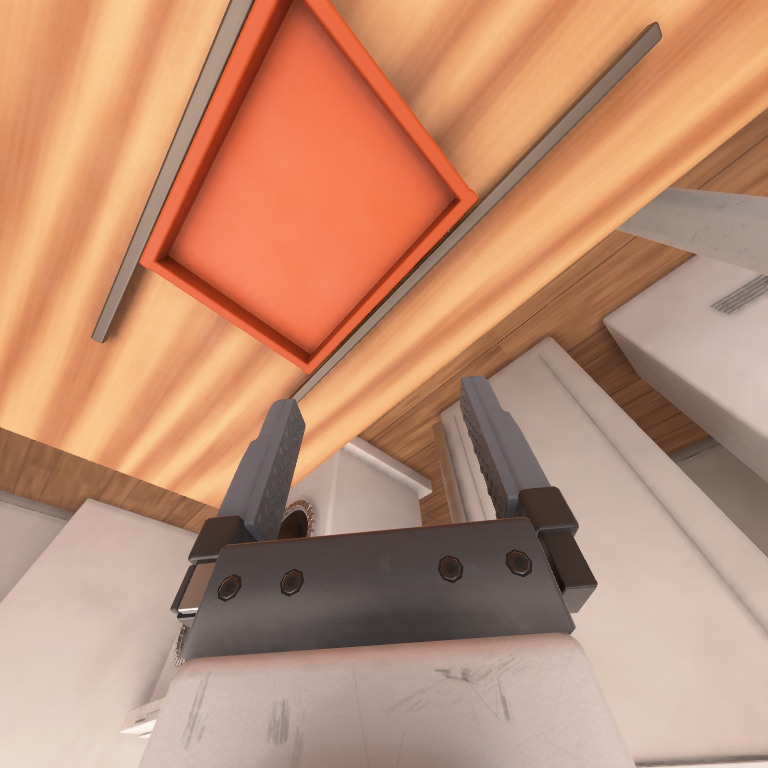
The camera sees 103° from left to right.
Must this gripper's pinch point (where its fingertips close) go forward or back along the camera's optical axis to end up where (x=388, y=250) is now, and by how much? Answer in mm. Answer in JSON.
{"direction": "forward", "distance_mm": 85}

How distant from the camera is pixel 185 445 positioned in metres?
0.37

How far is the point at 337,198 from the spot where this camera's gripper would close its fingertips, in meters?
0.15

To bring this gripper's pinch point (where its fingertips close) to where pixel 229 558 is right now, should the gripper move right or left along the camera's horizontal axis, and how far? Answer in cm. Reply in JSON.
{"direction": "left", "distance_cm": 3.2}

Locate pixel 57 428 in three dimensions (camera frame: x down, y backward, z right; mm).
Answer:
(52, -350, -379)

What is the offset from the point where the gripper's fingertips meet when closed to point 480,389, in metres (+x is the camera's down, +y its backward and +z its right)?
(-0.006, 0.016, 0.039)

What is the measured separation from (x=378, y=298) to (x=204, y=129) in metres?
0.13

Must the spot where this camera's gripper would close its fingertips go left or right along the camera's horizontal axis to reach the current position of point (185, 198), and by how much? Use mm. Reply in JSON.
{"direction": "left", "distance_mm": 117}

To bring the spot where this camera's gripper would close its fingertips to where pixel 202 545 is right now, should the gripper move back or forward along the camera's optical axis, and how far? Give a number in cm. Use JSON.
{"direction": "back", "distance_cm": 5.3}

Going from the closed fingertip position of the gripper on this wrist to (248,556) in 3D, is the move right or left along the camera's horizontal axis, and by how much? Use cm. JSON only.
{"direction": "left", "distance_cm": 2.7}

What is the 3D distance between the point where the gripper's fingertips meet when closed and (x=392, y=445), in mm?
1548

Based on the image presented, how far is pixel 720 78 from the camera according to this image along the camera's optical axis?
0.19m

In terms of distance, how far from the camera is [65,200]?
216mm

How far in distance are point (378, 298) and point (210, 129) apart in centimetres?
13.0

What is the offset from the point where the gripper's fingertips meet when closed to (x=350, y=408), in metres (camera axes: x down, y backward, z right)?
(0.020, -0.212, -0.036)

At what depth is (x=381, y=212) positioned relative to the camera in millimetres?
201

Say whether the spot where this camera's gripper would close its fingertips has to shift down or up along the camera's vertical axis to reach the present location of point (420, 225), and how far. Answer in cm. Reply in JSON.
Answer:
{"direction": "up", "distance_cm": 11.6}

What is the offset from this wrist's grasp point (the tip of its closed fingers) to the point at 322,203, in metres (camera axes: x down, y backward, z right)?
(-0.126, -0.067, -0.038)

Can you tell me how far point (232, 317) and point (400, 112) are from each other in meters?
0.17

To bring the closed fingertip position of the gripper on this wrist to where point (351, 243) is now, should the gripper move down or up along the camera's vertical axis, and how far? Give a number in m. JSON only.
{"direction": "up", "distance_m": 0.107}
